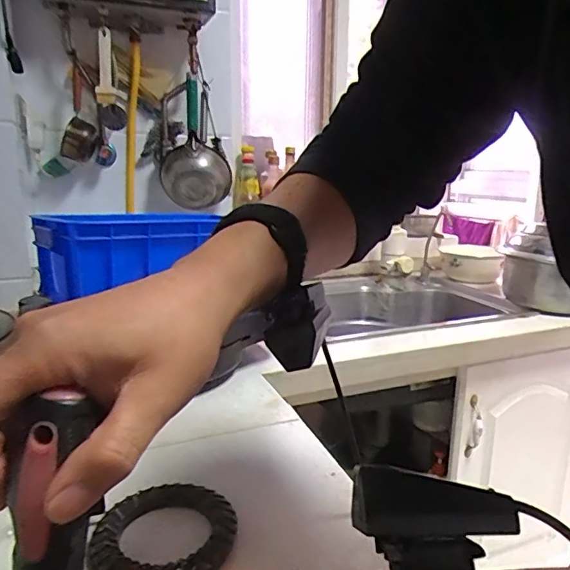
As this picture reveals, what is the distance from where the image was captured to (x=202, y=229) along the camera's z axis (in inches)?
27.37

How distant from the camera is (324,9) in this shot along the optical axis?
1.379m

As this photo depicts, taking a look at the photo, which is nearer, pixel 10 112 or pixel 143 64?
pixel 10 112

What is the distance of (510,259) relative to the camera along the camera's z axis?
116.1cm

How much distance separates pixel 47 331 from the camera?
0.646 feet

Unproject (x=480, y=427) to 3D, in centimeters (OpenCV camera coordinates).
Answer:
(40.2, 29.4, 101.8)

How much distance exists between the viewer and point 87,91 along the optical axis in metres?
1.056

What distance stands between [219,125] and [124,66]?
242 mm

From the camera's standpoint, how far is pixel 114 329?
0.682 ft

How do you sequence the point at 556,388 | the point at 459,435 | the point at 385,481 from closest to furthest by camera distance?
the point at 385,481, the point at 459,435, the point at 556,388

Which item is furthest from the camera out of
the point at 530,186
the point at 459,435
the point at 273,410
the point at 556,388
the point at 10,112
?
the point at 530,186

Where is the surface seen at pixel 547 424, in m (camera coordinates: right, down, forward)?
(0.610, 0.325, 1.146)

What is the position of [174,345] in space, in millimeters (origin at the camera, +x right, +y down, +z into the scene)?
(-49, 27, 221)

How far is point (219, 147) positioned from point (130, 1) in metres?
0.355

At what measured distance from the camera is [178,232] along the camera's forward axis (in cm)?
67.1

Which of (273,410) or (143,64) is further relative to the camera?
(143,64)

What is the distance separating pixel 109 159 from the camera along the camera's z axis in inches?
44.07

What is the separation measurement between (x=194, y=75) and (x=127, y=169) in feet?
0.888

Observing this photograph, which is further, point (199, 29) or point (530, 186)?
point (530, 186)

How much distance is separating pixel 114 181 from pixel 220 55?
0.386 m

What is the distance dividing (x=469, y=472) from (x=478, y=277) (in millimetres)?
568

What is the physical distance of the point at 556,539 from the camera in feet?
4.055

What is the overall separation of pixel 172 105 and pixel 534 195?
1.582 metres
